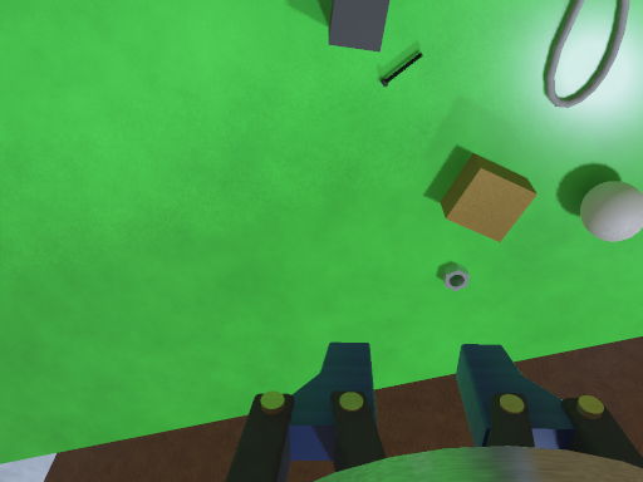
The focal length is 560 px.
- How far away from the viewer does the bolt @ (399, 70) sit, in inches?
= 12.4
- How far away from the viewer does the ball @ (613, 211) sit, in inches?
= 12.9
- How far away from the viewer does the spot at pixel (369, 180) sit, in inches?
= 14.0
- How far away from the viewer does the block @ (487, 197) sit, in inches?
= 13.3
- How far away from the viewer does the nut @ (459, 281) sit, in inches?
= 15.5
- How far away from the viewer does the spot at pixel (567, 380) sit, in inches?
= 28.2
